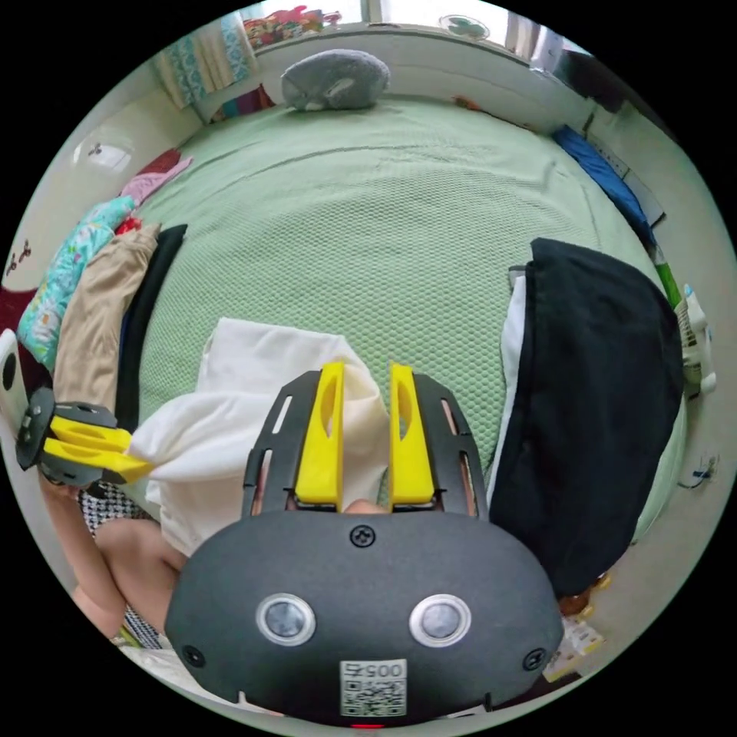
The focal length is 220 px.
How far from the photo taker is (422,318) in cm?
22.9

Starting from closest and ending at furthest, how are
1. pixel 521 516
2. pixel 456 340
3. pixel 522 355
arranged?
pixel 521 516, pixel 522 355, pixel 456 340

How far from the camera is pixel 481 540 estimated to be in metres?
0.04

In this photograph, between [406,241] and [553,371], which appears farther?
[406,241]

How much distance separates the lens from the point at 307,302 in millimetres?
244

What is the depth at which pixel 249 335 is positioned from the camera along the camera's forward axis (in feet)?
0.73

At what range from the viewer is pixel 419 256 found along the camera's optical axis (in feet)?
0.82

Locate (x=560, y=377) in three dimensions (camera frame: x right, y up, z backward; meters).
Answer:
(0.163, -0.003, -0.143)

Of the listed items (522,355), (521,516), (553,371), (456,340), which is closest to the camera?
(521,516)

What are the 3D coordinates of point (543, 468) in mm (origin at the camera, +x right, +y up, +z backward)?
(143, -79, -134)

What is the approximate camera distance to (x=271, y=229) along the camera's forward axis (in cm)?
26.8

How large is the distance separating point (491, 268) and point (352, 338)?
8.05 inches

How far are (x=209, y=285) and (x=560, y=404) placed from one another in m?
0.45

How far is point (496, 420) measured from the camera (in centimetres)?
20.1

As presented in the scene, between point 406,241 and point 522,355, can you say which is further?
point 406,241

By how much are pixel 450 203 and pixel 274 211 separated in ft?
0.94

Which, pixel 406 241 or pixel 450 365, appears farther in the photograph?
pixel 406 241

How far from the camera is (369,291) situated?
24.1 cm

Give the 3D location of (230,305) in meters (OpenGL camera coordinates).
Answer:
(-0.191, 0.091, -0.247)

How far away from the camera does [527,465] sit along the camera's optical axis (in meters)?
0.15

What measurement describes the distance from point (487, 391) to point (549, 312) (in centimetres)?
10.2

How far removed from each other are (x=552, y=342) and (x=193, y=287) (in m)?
0.47

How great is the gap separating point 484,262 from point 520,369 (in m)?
0.15
